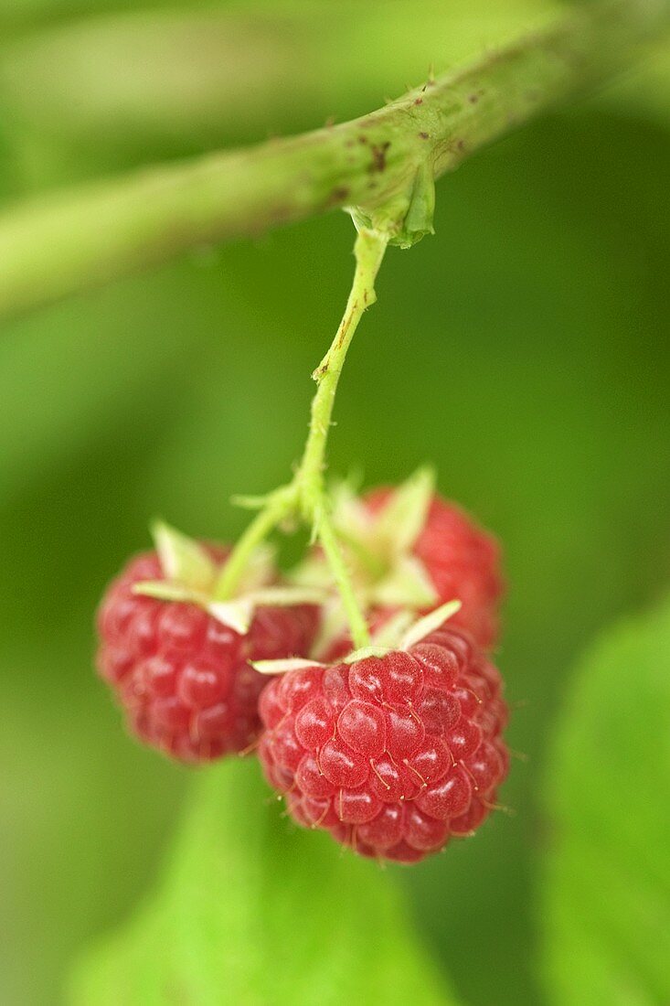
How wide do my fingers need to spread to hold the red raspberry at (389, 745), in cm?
1.7 centimeters
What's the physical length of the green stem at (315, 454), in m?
0.029 meters
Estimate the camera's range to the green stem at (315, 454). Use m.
0.123 meters
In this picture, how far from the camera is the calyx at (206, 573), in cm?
14.5 centimeters
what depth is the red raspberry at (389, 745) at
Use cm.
12.6 centimeters
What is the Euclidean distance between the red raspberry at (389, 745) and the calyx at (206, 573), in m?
0.027 meters
